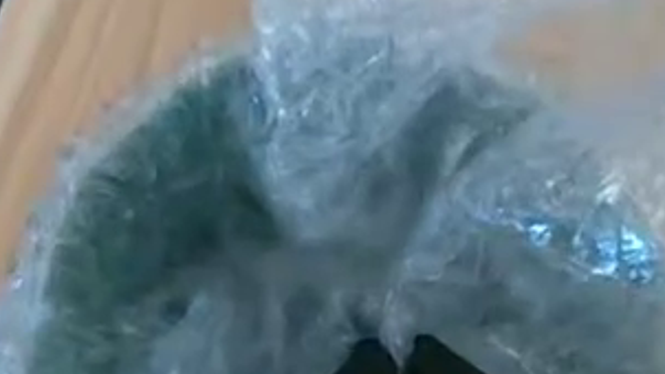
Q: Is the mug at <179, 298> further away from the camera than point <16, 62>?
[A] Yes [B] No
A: B
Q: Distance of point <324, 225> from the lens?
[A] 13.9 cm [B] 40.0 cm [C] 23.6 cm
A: A
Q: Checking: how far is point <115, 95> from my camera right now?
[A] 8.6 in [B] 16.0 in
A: A
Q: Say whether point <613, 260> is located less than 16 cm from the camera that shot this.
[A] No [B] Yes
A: B
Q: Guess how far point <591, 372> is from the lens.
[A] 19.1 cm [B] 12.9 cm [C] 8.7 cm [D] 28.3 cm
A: B
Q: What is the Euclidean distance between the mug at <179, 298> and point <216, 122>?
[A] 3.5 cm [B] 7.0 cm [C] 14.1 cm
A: A
